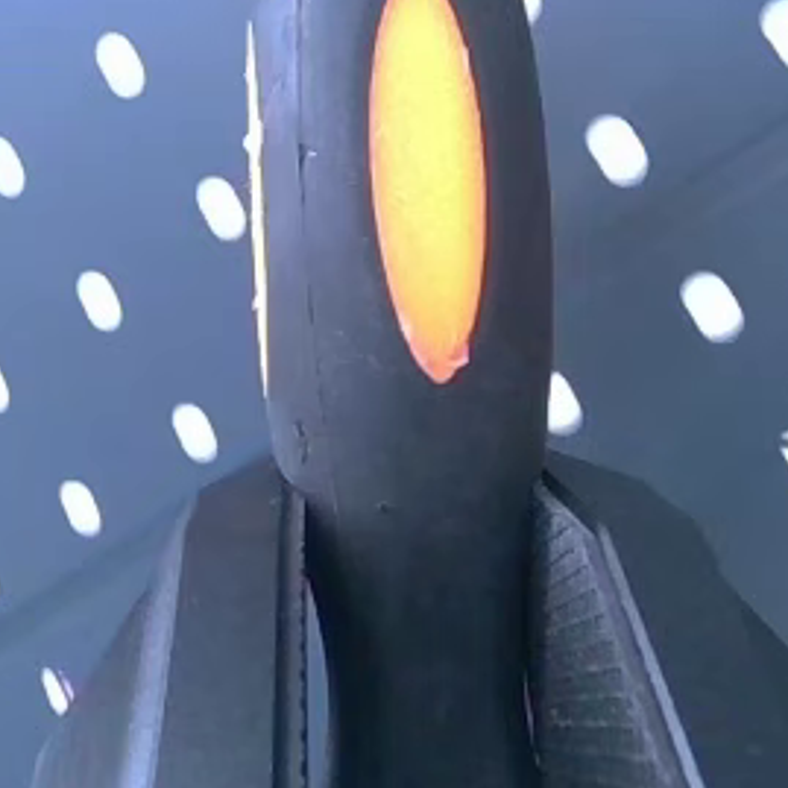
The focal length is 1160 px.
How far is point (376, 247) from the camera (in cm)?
8.1
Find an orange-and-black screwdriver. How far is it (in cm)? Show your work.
Position in the image: (396, 121)
Opposite edges: (264, 380), (549, 375)
Span in the image = √((549 - 264)² + (380 - 375)²) = 285 px
Physical span ≈ 2.1 cm
Depth = focal length × physical span / span in the image = 1160 × 2.1 / 285 = 8.5 cm
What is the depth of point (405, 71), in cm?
8.1
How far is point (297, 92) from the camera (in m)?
0.083
